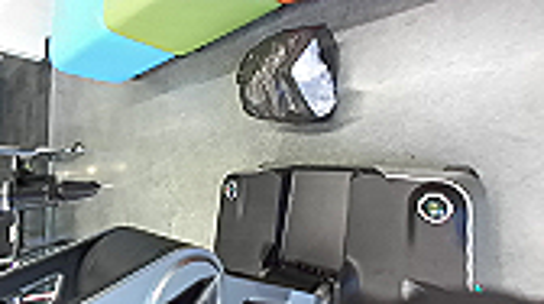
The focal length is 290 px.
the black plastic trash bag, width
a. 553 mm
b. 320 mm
b

